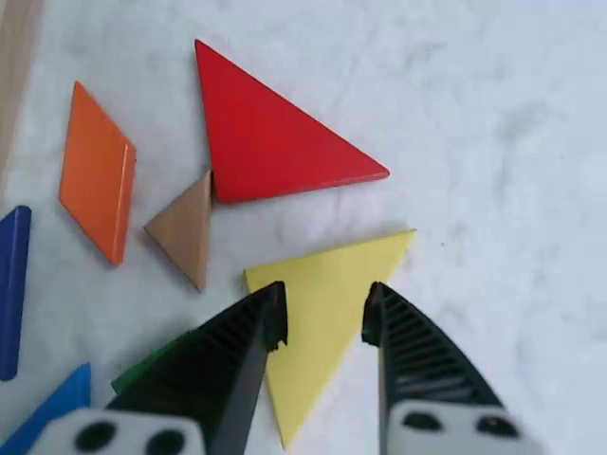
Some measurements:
Along the camera's viewing axis, the red triangle at (266, 133) is 17 centimetres out.
From where the picture was taken, the yellow triangle at (332, 270) is about 16 centimetres away.
The distance between the lens and the spot at (200, 195) is 16 centimetres.
